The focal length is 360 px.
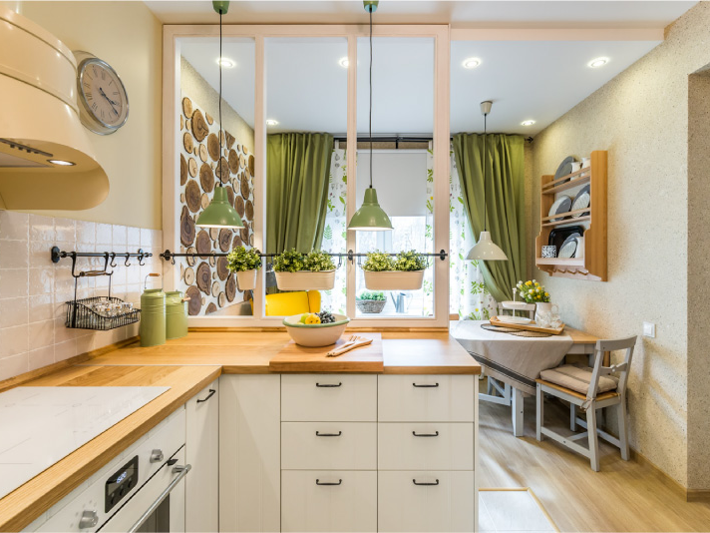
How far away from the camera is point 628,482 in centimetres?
221

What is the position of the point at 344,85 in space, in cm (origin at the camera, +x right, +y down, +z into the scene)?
(-8, -150, 302)

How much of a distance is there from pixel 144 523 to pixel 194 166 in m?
2.31

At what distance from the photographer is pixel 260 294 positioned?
2250 millimetres

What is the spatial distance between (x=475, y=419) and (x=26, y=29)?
189 centimetres

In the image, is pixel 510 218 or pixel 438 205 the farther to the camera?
pixel 510 218

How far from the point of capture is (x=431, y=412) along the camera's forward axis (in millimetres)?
1508

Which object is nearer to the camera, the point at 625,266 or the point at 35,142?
the point at 35,142

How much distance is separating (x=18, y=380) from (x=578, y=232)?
12.2ft

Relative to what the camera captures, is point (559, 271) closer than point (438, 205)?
No

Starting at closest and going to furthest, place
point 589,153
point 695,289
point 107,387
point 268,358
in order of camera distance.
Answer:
point 107,387
point 268,358
point 695,289
point 589,153

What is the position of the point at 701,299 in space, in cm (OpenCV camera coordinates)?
(200, 19, 202)

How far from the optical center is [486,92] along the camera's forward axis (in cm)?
307

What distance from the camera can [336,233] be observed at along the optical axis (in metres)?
4.32

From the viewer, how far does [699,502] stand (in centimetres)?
202

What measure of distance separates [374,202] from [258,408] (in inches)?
44.6

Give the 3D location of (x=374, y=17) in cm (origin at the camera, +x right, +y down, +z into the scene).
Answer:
(12, -145, 213)

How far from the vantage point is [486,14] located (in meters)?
2.08

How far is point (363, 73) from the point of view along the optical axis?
9.19ft

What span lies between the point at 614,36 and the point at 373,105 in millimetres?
1883

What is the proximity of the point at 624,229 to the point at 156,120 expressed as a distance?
3235 mm

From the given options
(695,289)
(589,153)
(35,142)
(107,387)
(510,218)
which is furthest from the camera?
(510,218)

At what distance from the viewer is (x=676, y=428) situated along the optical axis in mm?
2109
